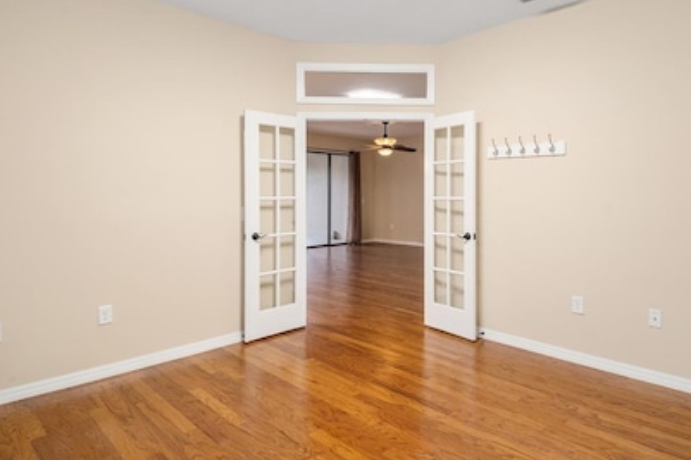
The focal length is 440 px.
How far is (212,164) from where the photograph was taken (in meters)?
3.71

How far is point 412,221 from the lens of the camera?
10479mm

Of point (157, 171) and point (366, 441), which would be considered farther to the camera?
point (157, 171)

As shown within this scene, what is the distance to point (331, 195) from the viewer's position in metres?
10.7

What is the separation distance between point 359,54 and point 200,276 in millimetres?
2411

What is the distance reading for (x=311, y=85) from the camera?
4.77m

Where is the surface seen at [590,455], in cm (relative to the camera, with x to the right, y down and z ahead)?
(119, 108, 209)

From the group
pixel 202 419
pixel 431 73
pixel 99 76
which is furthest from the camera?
pixel 431 73

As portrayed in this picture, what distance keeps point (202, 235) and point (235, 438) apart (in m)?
1.75

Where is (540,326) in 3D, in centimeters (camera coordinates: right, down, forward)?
(157, 76, 345)

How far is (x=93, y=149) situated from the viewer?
3125mm

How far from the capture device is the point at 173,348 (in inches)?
141

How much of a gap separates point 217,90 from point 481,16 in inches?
87.8

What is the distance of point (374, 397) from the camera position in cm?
280

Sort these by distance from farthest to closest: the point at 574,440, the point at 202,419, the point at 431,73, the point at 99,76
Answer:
1. the point at 431,73
2. the point at 99,76
3. the point at 202,419
4. the point at 574,440

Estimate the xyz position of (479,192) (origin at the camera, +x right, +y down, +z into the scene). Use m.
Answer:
(1.22, -0.35, 3.84)

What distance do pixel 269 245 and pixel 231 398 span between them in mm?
1505

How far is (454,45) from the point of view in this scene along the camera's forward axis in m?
3.90

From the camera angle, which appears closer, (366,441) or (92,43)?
(366,441)

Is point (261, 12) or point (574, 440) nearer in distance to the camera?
point (574, 440)

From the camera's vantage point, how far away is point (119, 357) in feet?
10.9

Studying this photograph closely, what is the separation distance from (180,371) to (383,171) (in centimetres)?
842

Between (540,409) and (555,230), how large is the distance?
1381 mm
